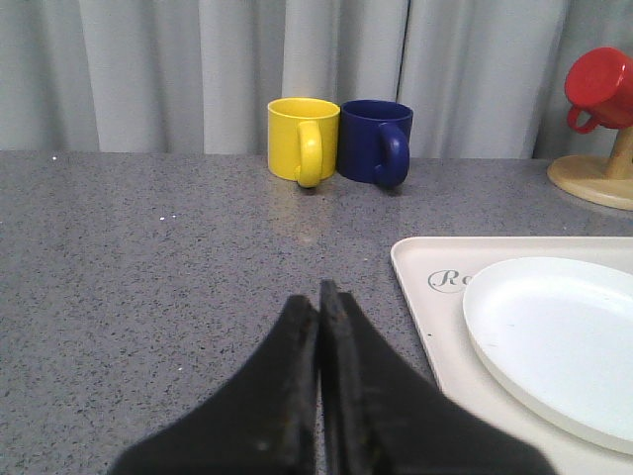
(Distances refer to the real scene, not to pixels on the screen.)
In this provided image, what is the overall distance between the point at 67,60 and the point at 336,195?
39.1 centimetres

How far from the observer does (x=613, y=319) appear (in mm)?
376

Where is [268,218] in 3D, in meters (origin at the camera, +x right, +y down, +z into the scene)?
(-0.051, 0.003, 0.506)

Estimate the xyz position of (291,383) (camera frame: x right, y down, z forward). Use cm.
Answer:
(-0.4, 2.7, 7.7)

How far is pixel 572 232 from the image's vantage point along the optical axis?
506mm

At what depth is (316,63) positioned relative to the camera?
24.28 inches

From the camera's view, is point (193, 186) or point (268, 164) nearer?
point (193, 186)

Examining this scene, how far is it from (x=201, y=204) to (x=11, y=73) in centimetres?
31.7

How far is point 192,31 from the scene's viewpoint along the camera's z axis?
609 mm

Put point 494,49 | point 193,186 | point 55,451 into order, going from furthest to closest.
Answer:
point 494,49
point 193,186
point 55,451

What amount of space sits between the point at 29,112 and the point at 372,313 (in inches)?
21.17

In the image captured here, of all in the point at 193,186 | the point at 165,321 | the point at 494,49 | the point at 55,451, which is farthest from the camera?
the point at 494,49

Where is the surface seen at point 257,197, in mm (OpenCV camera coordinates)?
(-68, -21, 551)

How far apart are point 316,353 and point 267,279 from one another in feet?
0.99

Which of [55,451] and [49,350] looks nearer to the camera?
[55,451]

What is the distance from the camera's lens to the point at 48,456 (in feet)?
0.85

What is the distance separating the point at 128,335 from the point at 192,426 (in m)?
0.31

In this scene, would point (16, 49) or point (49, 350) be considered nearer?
point (49, 350)

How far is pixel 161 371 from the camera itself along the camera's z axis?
0.32 metres

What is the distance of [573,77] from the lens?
534 mm

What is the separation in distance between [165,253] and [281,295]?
0.12 m

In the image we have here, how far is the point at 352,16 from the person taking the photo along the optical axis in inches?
23.78

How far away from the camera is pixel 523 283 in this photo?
40.6cm
